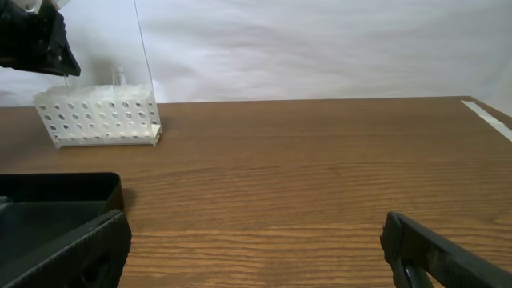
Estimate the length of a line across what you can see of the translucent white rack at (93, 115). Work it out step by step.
Actual span ~ 19.0 cm
Edge pixels: (37, 109), (155, 105)
Span in pixels = sqrt((155 - 37)**2 + (109 - 105)**2) = 118 px
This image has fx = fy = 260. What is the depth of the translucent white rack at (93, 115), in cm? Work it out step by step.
Distance from the camera = focal length * actual span / span in pixels = 260 * 19.0 / 118 = 41.9 cm
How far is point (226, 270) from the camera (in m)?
0.26
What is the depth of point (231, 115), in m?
0.57
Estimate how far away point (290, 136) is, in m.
0.49
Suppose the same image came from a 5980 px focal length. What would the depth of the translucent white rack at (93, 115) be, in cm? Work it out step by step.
Distance from the camera = focal length * actual span / span in pixels = 5980 * 19.0 / 118 = 962.9 cm
